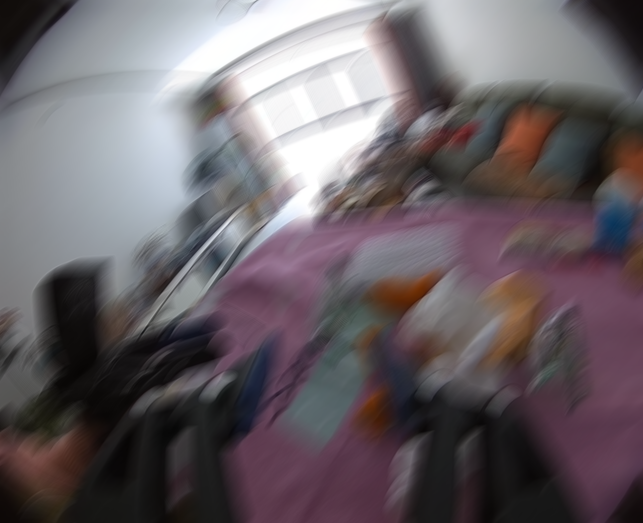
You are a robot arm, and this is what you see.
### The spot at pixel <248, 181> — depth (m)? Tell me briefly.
The spot at pixel <248, 181> sits about 3.167 m away.

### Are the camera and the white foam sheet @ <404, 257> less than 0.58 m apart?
yes

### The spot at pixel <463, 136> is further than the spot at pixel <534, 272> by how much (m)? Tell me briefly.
I'd say 1.585 m.

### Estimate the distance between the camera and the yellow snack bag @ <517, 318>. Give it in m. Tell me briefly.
I'd estimate 0.121 m.

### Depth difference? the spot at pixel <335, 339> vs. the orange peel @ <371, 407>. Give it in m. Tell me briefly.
The spot at pixel <335, 339> is 0.076 m farther back.

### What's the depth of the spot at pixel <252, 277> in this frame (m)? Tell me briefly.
Roughly 0.348 m from the viewpoint.

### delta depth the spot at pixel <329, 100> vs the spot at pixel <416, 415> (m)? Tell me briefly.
About 3.852 m further away.

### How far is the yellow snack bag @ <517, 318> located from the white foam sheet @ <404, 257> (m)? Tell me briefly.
About 0.143 m apart.

